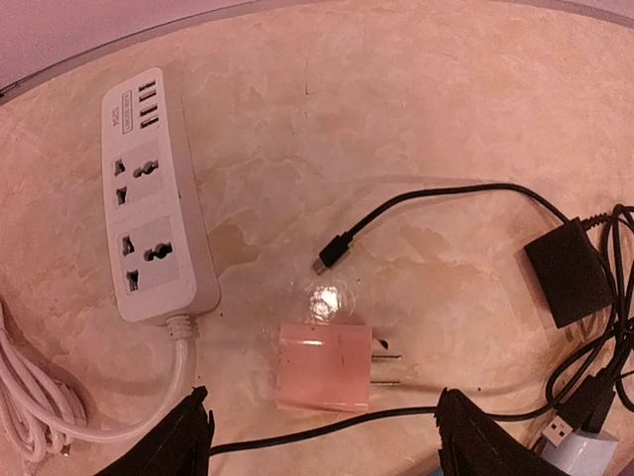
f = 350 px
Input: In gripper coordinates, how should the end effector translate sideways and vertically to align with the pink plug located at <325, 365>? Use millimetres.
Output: right 2 mm, then down 28 mm
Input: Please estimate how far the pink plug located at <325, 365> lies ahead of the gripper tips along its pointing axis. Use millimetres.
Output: 46 mm
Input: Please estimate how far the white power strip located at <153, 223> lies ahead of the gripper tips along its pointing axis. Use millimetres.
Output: 93 mm
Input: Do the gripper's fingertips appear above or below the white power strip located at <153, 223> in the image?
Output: below
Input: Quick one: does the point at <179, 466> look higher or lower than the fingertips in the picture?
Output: lower
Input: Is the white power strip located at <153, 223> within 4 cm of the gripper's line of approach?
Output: no
